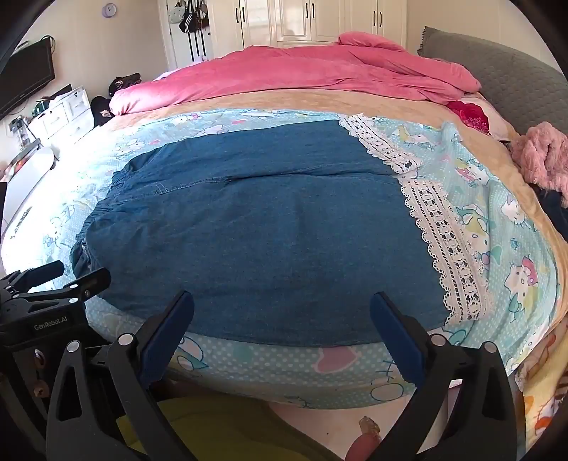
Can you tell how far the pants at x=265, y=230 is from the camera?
about 21 cm
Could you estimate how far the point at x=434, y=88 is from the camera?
about 65 cm
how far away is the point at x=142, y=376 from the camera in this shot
about 5 cm
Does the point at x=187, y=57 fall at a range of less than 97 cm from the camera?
nope
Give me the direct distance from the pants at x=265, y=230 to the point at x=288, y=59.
about 82 cm
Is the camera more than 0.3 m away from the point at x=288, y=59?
yep
